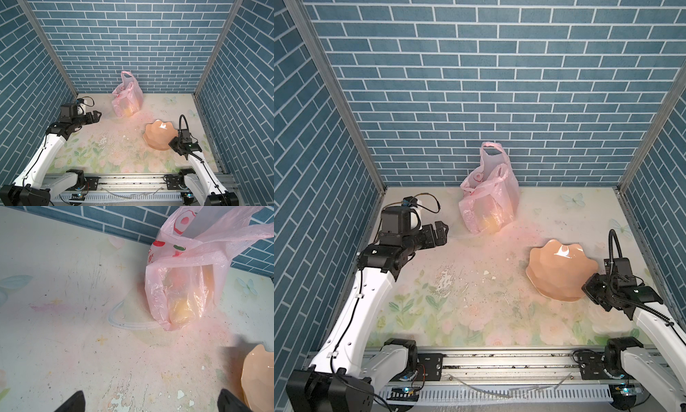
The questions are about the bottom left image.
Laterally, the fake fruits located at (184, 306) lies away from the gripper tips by 8.6 cm to the right.
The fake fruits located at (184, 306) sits 33.1 cm from the camera.
